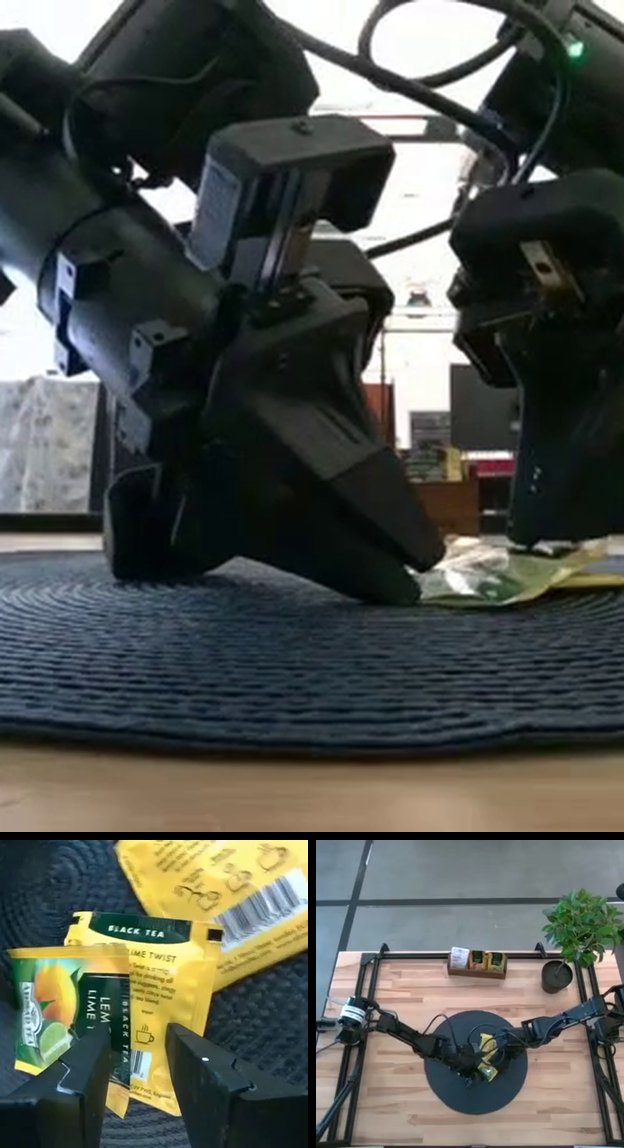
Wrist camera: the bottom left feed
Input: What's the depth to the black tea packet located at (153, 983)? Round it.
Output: 11cm
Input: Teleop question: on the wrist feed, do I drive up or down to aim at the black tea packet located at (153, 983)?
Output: up
